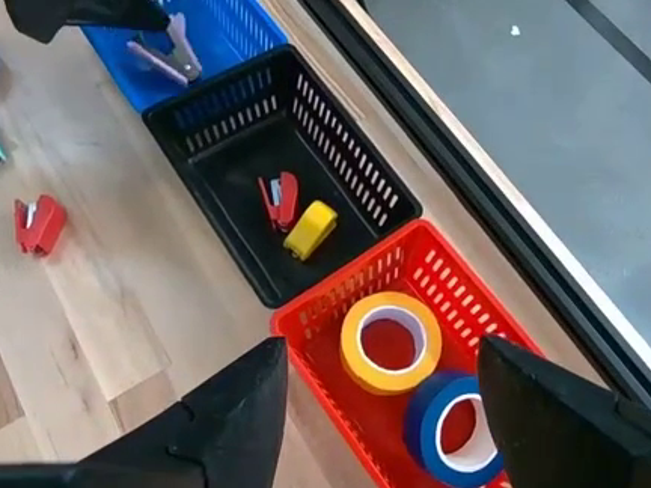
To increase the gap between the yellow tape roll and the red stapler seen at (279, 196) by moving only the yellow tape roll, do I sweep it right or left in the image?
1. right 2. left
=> 1
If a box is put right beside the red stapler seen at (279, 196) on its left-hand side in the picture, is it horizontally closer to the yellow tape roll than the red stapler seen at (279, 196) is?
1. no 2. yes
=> 1
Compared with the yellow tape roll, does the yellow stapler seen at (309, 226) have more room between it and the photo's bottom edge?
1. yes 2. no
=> 1
